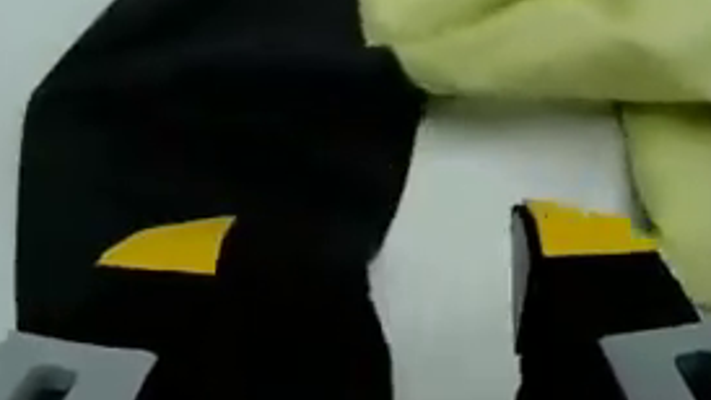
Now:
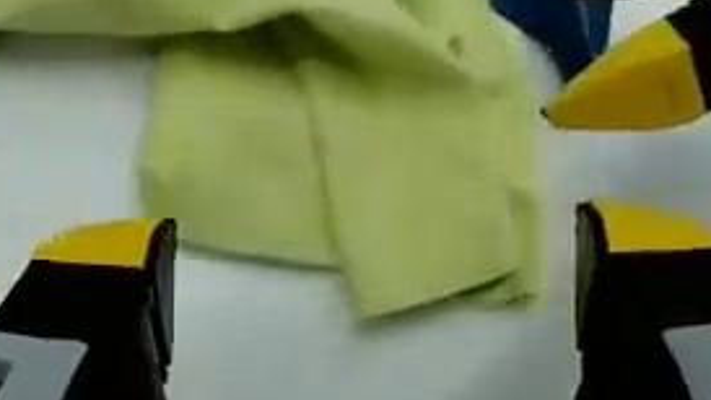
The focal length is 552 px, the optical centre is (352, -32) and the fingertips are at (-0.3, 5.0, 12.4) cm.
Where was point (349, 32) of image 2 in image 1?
out of view
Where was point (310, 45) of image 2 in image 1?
out of view
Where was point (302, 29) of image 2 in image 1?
out of view
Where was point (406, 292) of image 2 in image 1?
out of view
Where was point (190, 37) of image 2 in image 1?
[677, 106]
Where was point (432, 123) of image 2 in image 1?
out of view
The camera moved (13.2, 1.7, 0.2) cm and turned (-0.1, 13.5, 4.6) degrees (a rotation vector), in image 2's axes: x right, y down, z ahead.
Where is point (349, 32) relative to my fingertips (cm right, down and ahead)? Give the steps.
Match in image 1: out of view, so can't triangulate
Depth by eye ≈ 18.1 cm
Right of the camera = (x − centre x) × depth / focal length = (349 − 352) × 18.1 / 552 = -0.1 cm
Down from the camera = (y − centre y) × depth / focal length = (32 − (-32)) × 18.1 / 552 = 2.1 cm
From the fingertips = (right, down, depth) − fingertips = (-0.1, 2.1, 18.1) − (-0.3, 5.0, 12.4) = (0.2, -2.9, 5.7) cm
Would closing now pinch that exact spot? no
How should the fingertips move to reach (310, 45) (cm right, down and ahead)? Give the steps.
Match in image 1: out of view, so can't triangulate
Depth by eye ≈ 19.8 cm
Right of the camera = (x − centre x) × depth / focal length = (310 − 352) × 19.8 / 552 = -1.5 cm
Down from the camera = (y − centre y) × depth / focal length = (45 − (-32)) × 19.8 / 552 = 2.8 cm
From the fingertips = (right, down, depth) − fingertips = (-1.5, 2.8, 19.8) − (-0.3, 5.0, 12.4) = (-1.2, -2.2, 7.4) cm
Would closing now pinch that exact spot? no
